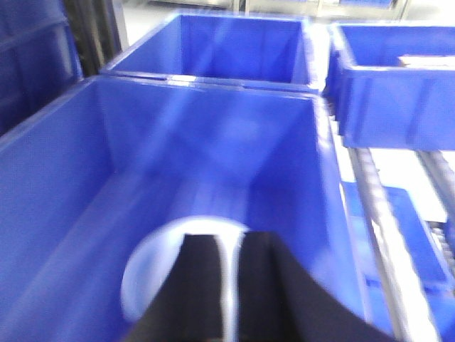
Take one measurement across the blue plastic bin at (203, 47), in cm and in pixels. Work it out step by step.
True span ≈ 35.9 cm
Edge pixels: (136, 43), (312, 56)
Span in pixels = √((312 - 136)² + (56 - 43)²) = 176 px
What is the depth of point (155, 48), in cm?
79.5
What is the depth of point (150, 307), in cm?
7.9
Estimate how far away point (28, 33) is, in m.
0.653
